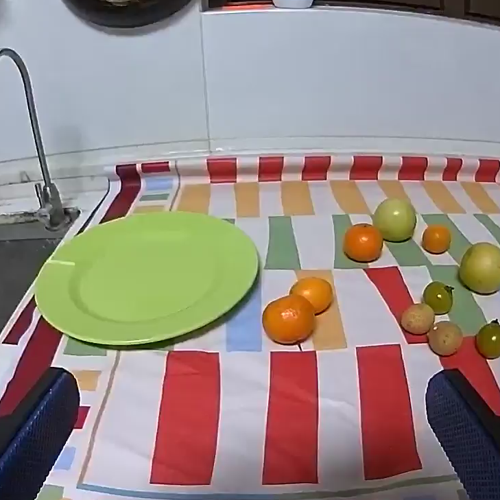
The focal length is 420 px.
The width across the orange fruit at 289,316 works out to 4.1 centimetres.
The Euclidean distance from the orange fruit at 289,316 to the green plate at 140,278 measures 16.6 centimetres.
The estimated depth of the green plate at 140,278 from the camera is 40.6 centimetres.
